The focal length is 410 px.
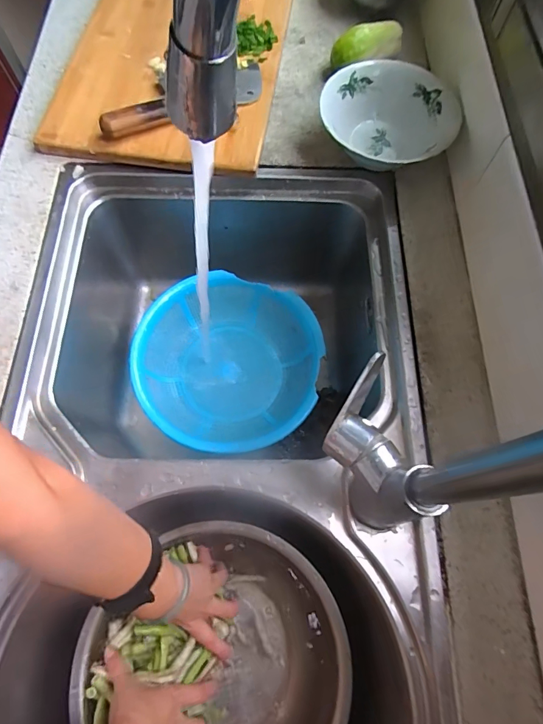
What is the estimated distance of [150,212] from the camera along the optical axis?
0.566 m

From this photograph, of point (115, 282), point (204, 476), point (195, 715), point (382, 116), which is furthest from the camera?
point (115, 282)

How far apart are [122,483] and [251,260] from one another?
0.394m

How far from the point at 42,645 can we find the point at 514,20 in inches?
41.28

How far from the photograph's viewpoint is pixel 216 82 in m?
0.162

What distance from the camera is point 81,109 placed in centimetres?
54.0

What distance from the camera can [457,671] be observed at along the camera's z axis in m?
0.342

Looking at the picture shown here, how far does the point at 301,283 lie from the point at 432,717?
0.566m

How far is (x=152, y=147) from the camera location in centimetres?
51.7

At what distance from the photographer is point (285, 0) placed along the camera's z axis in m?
0.644

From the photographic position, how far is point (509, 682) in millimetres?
337

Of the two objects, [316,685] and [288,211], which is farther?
[288,211]

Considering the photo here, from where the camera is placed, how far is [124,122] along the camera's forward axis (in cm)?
50.1

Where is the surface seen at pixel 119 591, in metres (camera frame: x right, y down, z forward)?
(-0.125, 0.190, 0.337)

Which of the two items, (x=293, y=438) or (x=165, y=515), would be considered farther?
(x=293, y=438)

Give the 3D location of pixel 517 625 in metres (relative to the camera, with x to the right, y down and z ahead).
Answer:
(0.213, 0.228, 0.353)

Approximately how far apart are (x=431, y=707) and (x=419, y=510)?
209mm

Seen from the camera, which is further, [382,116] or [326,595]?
[382,116]

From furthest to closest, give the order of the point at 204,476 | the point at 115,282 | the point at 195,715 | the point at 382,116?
the point at 115,282 → the point at 382,116 → the point at 195,715 → the point at 204,476

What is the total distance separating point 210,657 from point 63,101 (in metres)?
0.728

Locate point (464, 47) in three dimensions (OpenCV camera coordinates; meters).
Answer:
(0.268, -0.438, 0.566)

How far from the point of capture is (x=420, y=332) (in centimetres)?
45.3

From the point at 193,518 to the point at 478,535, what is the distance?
310 mm
